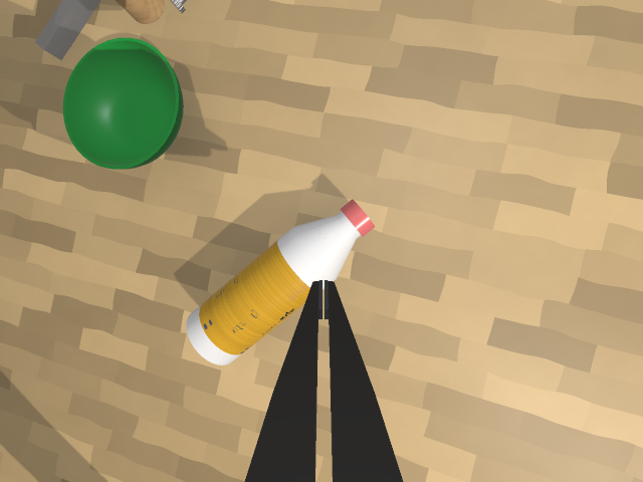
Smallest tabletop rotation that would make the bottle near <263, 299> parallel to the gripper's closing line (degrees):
39
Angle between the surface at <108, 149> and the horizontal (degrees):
45
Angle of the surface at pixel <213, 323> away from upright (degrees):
79
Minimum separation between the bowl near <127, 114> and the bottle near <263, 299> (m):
0.13
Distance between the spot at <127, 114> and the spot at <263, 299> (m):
0.25
